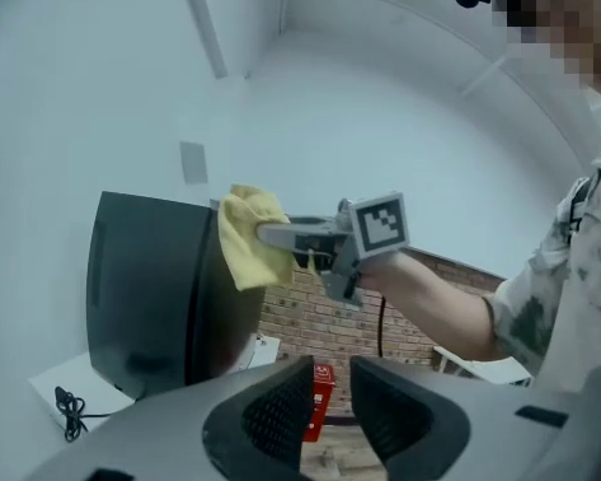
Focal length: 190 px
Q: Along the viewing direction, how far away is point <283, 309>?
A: Depth: 118.5 centimetres.
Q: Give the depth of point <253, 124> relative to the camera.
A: 112.8 centimetres, roughly.
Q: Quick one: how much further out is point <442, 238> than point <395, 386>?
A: Close to 104.4 centimetres.
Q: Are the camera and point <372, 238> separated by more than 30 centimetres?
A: no
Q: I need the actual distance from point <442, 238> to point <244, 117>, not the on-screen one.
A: My estimate is 153.8 centimetres.
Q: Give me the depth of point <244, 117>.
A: It's roughly 113.2 centimetres from the lens.
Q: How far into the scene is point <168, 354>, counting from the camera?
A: Close to 31.1 centimetres.
